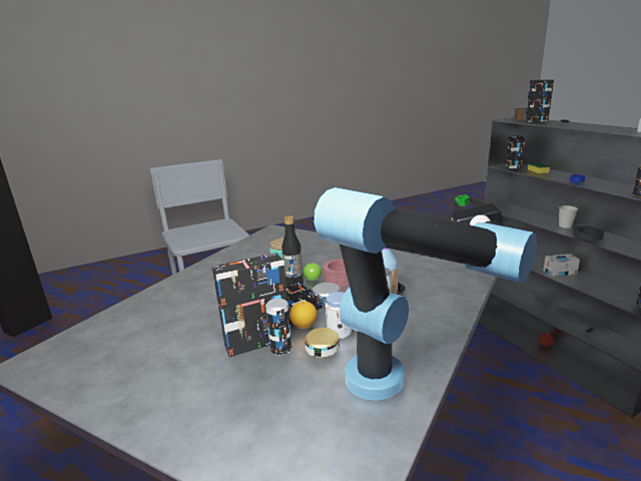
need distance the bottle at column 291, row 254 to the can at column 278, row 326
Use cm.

35 cm

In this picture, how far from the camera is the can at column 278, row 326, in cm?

104 cm

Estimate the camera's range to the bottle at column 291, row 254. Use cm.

135 cm

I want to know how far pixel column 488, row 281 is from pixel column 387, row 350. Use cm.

63 cm

